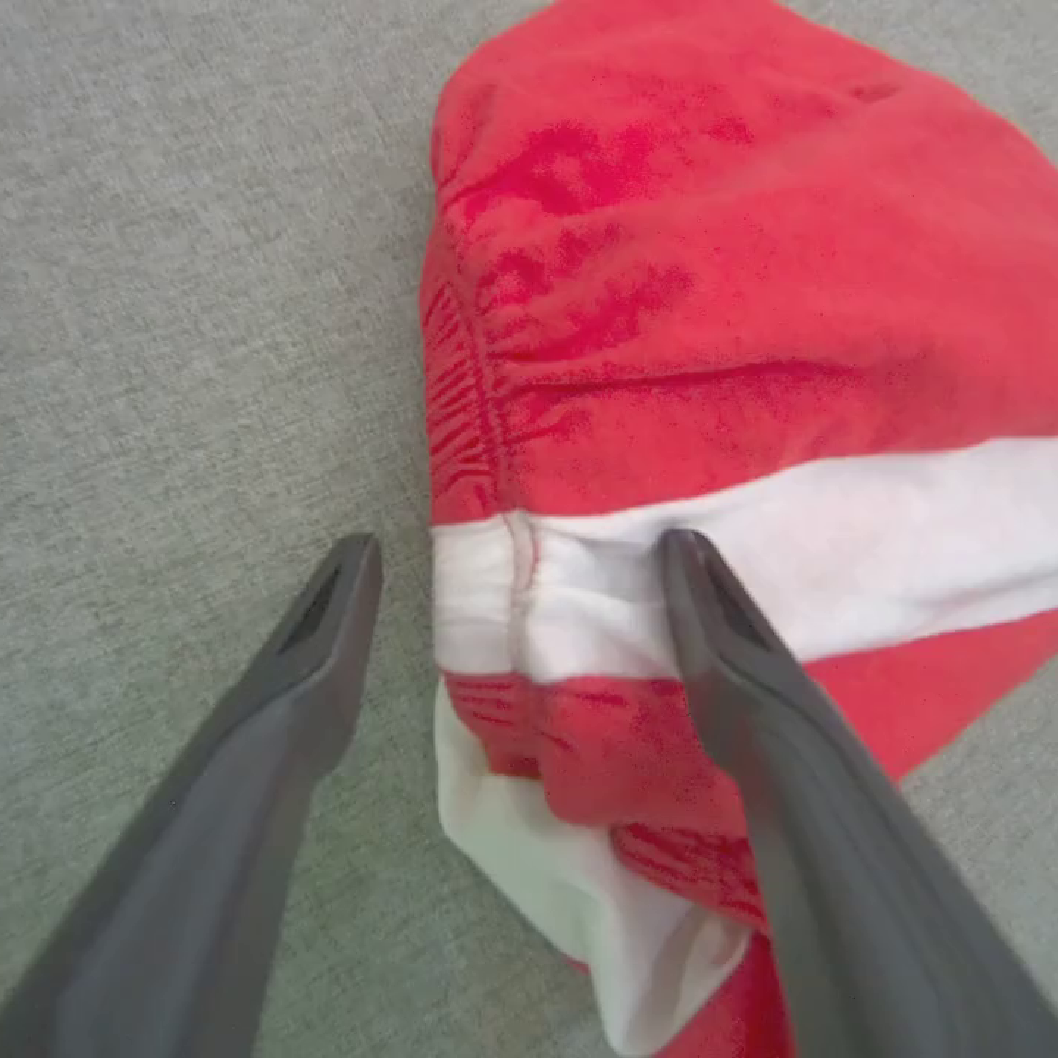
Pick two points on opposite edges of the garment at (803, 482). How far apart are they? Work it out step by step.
Real size ≈ 15.2 cm
Edge pixels: (466, 63), (986, 708)
Size in the image = √((986 − 466)² + (708 − 63)²) = 829 px
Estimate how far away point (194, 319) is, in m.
0.126
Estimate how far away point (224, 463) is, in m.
0.122
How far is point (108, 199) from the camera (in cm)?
12.8
